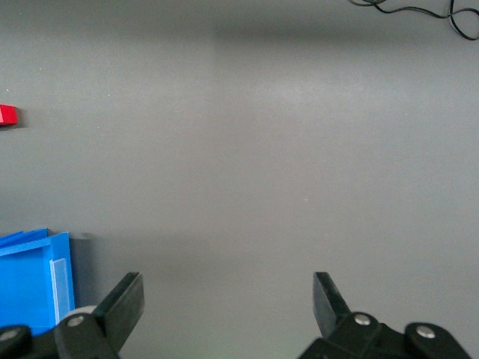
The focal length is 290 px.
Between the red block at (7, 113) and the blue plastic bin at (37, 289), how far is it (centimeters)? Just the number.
37.8

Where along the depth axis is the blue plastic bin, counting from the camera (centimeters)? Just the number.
62.8

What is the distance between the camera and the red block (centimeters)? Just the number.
57.0

